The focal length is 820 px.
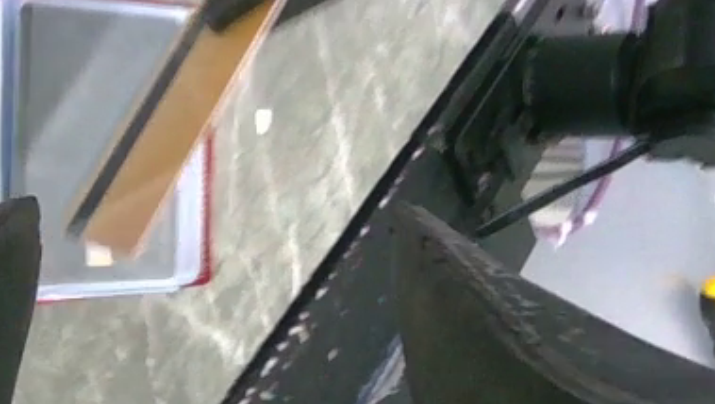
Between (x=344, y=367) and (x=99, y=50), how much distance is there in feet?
0.669

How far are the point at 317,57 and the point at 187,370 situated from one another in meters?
0.147

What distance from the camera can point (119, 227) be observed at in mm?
186

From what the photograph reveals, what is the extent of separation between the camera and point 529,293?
0.105 metres

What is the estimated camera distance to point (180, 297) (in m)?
0.308

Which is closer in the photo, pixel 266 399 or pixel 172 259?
pixel 172 259

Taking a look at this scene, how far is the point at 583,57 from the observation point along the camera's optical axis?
472mm

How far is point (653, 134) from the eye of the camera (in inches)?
17.46

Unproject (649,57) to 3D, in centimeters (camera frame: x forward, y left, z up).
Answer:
(44.0, -15.0, 7.6)

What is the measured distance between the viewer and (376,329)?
1.340 feet

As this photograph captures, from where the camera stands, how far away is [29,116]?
0.765 feet

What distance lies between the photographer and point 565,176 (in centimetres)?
53.6

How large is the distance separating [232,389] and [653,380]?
280 mm

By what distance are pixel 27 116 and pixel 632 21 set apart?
20.90 inches

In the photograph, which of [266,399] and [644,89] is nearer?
[266,399]

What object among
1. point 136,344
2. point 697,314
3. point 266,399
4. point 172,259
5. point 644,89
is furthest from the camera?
point 697,314

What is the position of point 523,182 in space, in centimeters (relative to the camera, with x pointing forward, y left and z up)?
(50.2, -9.6, 1.3)

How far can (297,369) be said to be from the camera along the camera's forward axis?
0.364 meters

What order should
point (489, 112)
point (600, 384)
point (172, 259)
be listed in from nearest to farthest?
point (600, 384) < point (172, 259) < point (489, 112)

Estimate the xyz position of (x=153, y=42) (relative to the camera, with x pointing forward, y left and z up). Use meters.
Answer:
(0.255, 0.066, 0.052)

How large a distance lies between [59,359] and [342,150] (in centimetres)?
16.5

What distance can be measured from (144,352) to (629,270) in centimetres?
46.8

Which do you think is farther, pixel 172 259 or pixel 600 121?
pixel 600 121
